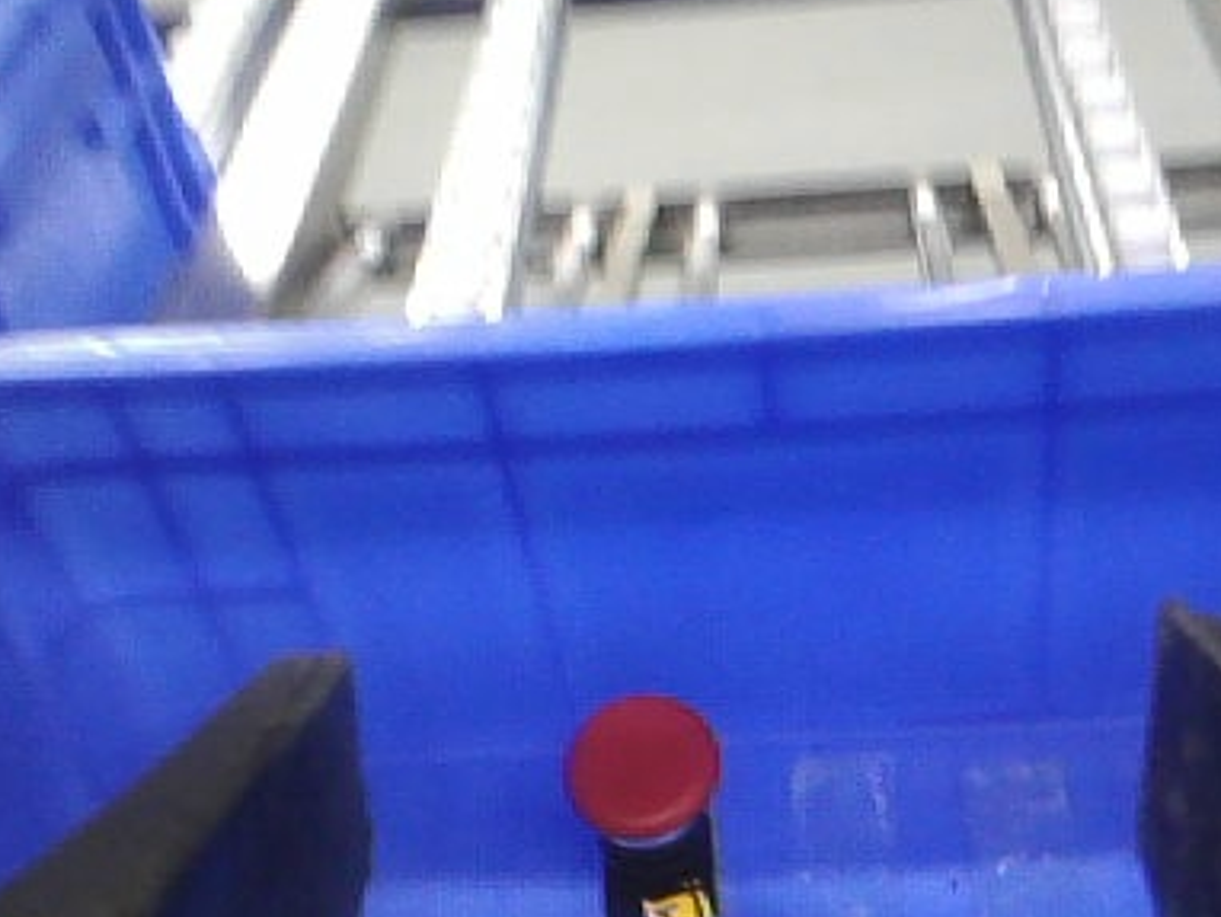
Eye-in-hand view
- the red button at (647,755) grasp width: 38mm
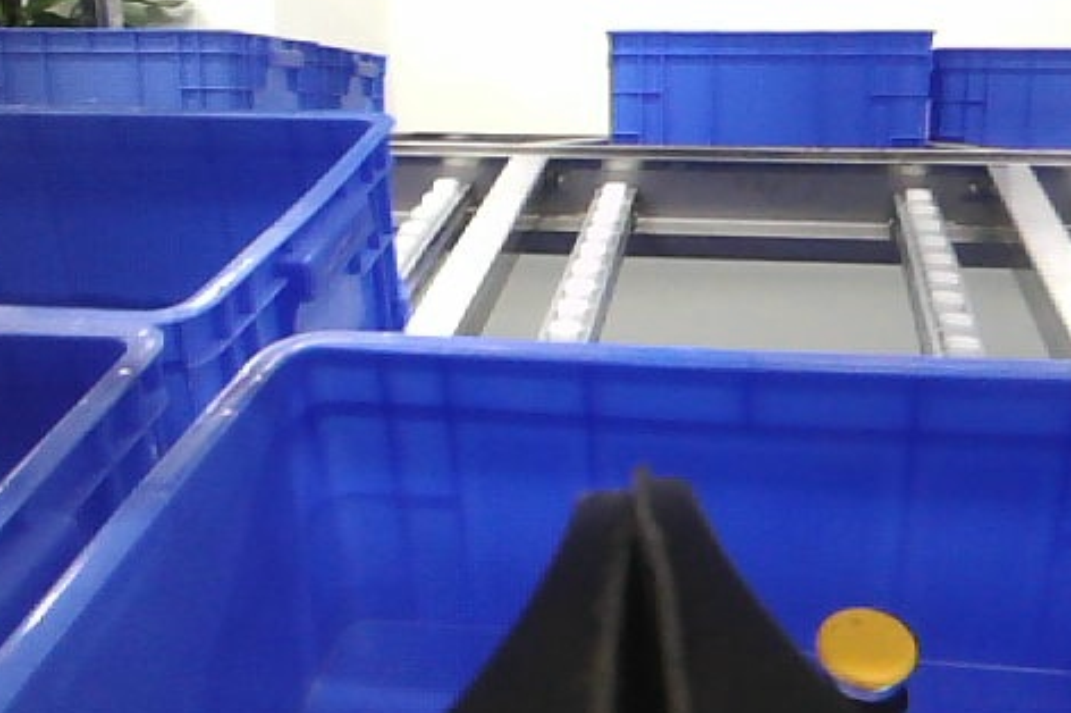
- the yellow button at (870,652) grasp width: 38mm
